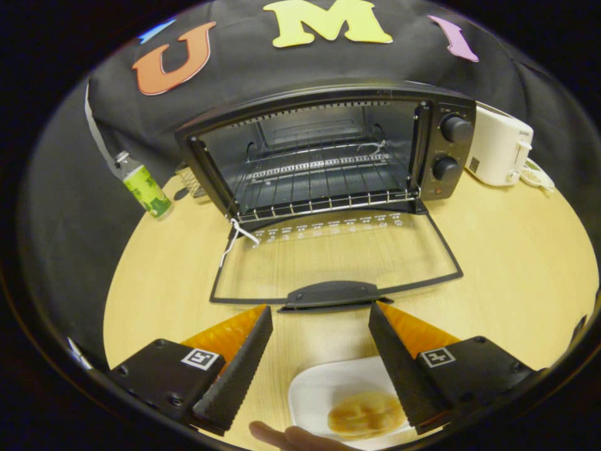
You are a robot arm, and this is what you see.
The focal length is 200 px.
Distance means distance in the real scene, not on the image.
Straight-line distance, point [302, 369] to point [402, 207]: 248 millimetres.
Straight-line distance, point [319, 114] to point [182, 269]: 400 millimetres.
The camera's distance to point [319, 114] comes out to 347 millimetres.
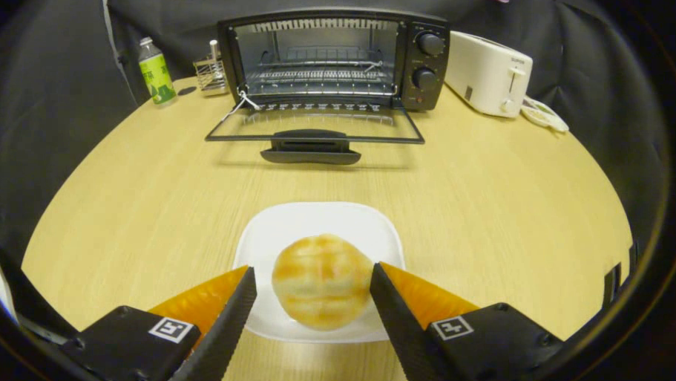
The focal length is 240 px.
Straight-line distance, the white toaster at [489, 82] to the wooden table at [129, 201]: 608 millimetres.
Straight-line distance, the white square plate at [292, 223] to point [125, 76]: 934 millimetres.
The camera's distance to the wooden table at [129, 201] comes out to 231 millimetres.
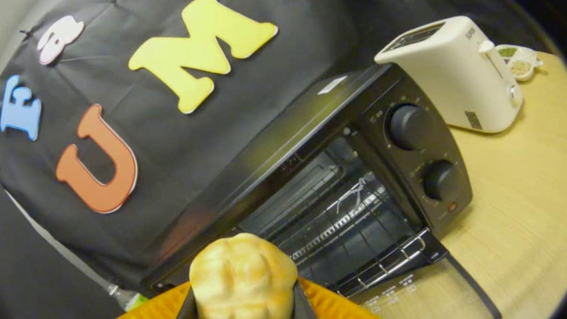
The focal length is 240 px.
Straight-line distance, the bun at [244, 286] to point [320, 228]: 231 millimetres.
Straight-line distance, point [107, 126] to point [430, 115]: 752 millimetres.
The camera's distance to the bun at [244, 286] comes out to 107 millimetres.
